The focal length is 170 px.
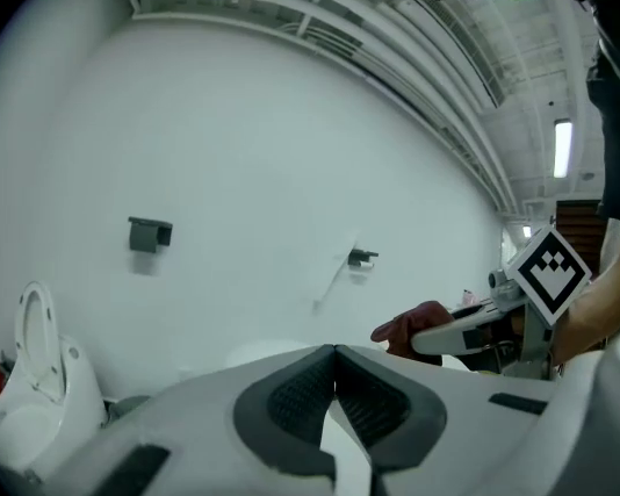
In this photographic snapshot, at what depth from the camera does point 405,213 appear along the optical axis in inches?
50.89

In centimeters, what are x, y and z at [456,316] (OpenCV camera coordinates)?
(19.0, 8.8, 17.1)

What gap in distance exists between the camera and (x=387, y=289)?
121.3 centimetres

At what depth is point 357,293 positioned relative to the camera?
110.7 cm

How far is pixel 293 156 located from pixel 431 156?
5.010ft

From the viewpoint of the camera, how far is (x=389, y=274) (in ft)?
4.00

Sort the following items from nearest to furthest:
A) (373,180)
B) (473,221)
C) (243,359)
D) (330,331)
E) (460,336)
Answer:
(460,336)
(243,359)
(330,331)
(373,180)
(473,221)

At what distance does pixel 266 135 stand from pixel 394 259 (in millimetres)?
1190

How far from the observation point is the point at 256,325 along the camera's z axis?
862 mm

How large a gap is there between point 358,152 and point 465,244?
1909mm

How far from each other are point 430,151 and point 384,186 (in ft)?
3.08

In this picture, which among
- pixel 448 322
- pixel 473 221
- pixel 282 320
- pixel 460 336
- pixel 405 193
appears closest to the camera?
pixel 460 336

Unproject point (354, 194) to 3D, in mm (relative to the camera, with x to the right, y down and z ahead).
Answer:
(285, -352, 1096)

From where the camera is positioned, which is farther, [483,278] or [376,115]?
[483,278]

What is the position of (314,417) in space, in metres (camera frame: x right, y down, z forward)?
(-0.001, 0.094, 0.073)

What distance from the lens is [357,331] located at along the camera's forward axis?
3.637 ft

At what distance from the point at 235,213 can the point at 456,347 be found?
917mm

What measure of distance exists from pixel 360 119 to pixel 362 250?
992mm

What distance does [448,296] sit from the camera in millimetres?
1611

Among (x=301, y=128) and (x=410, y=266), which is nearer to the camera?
(x=301, y=128)

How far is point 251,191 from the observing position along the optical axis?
2.827ft

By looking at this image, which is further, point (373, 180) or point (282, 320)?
point (373, 180)

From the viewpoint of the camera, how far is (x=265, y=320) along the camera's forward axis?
88.1 centimetres
